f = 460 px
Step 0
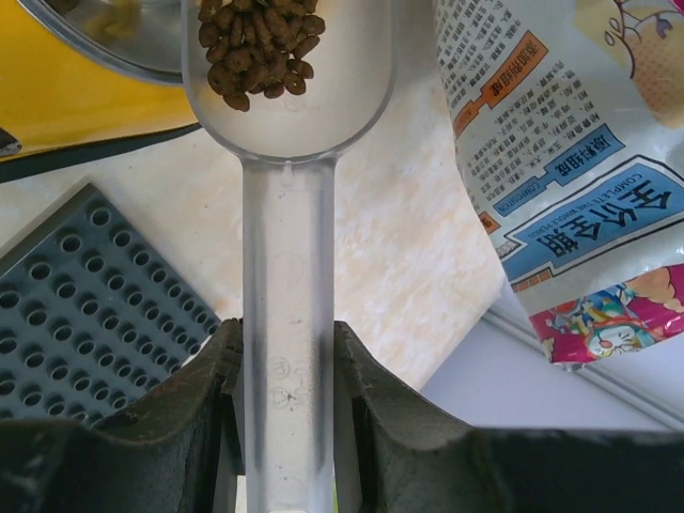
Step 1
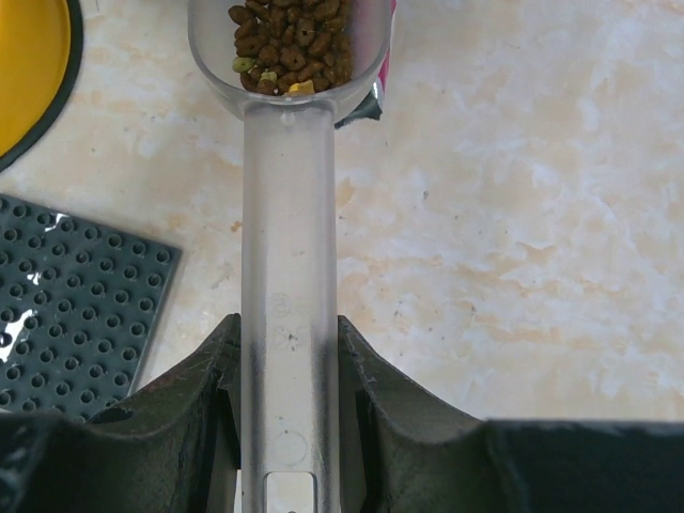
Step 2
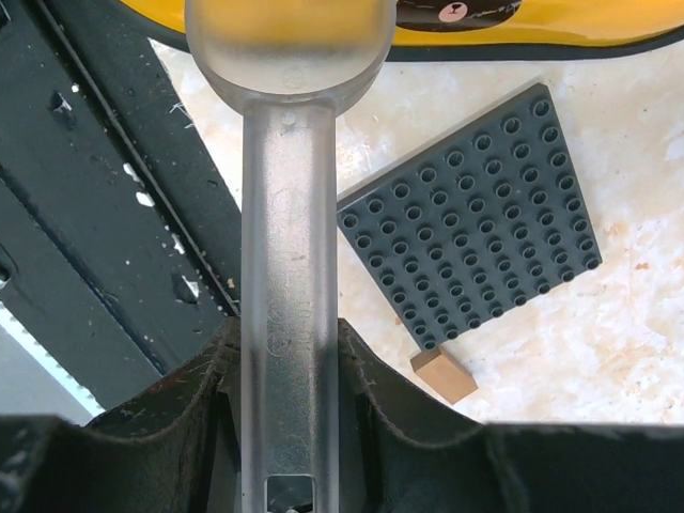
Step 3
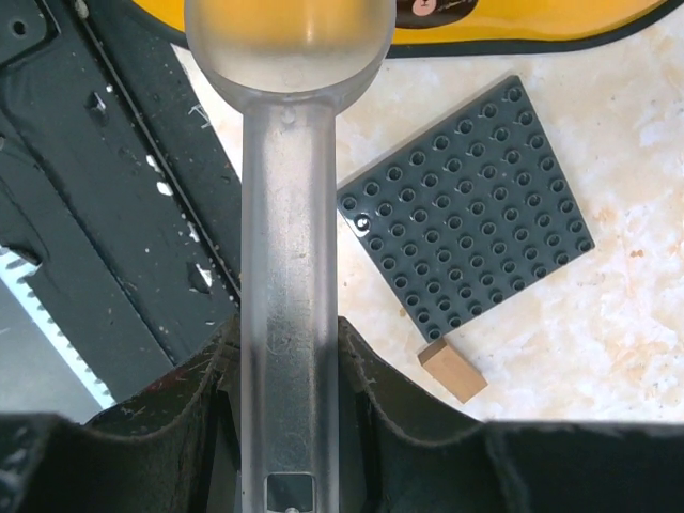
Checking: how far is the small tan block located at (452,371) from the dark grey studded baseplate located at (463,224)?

~11.0 cm

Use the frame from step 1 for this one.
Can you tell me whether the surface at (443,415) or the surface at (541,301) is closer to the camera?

the surface at (443,415)

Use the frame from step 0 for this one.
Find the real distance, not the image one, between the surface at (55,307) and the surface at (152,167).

~7.6 cm

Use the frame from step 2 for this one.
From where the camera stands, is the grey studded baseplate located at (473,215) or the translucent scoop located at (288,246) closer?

the translucent scoop

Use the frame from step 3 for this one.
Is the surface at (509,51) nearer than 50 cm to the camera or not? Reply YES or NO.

YES

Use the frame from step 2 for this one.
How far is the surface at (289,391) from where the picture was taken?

~11.2 cm

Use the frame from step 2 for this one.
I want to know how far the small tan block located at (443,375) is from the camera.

~33.5 cm

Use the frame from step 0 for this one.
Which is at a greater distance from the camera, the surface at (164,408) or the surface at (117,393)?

the surface at (117,393)

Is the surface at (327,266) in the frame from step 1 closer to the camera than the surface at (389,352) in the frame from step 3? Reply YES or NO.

YES

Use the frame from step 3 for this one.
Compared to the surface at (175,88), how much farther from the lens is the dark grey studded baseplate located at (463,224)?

~4.1 cm

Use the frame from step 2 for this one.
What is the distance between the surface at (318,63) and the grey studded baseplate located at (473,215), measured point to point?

~17.7 cm

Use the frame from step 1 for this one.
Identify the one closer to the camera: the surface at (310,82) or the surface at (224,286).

the surface at (310,82)

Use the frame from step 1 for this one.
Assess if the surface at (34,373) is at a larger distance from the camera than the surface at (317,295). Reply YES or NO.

YES

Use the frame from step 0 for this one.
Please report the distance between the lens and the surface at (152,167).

~20.9 cm

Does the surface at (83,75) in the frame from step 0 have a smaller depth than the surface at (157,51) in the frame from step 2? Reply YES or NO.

YES

